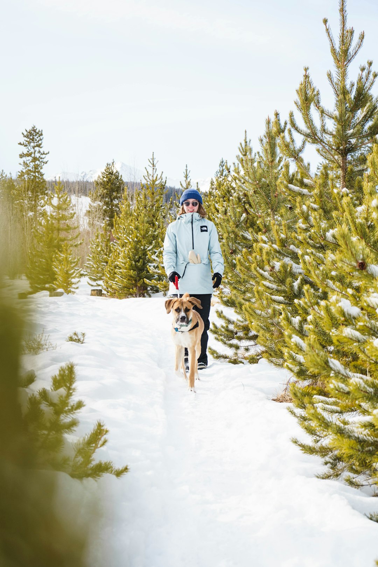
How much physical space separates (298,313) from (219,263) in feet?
5.23

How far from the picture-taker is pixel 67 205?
14906 mm

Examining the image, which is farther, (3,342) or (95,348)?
(95,348)

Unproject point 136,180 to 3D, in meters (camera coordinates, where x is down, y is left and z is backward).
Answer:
(-8.32, 4.27, -26.80)

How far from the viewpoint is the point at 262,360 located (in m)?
5.63

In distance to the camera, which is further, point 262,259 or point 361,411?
point 262,259

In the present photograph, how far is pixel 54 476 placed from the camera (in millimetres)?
1305

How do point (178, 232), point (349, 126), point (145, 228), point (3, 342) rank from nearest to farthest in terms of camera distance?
point (3, 342) → point (349, 126) → point (178, 232) → point (145, 228)

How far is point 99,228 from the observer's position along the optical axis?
2681 cm

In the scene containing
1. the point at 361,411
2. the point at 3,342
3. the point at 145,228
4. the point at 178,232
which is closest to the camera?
the point at 3,342

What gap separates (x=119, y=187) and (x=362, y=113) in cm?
3397

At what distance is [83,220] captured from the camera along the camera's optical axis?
32.9 meters

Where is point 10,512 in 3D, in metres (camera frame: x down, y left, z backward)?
(0.74, 0.58, -1.07)

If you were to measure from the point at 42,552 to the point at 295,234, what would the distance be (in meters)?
3.76

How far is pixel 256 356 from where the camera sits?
572 cm

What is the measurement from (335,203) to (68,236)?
16.0m

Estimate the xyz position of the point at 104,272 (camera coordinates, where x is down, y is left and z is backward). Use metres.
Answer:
(-0.69, 5.50, -21.44)

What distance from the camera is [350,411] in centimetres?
228

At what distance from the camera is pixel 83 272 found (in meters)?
24.6

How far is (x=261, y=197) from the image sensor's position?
5.86 meters

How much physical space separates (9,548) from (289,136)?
16.6ft

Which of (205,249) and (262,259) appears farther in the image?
(205,249)

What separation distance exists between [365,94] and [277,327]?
128 inches
